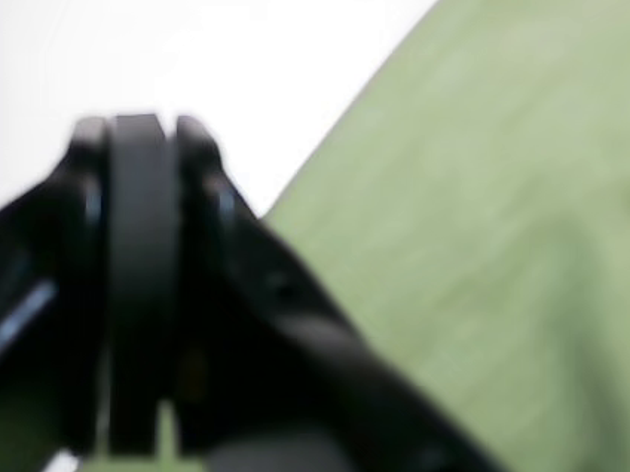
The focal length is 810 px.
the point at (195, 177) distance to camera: 105 millimetres.
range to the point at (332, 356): 79 millimetres.
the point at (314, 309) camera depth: 87 millimetres.
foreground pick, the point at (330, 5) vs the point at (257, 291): The point at (257, 291).
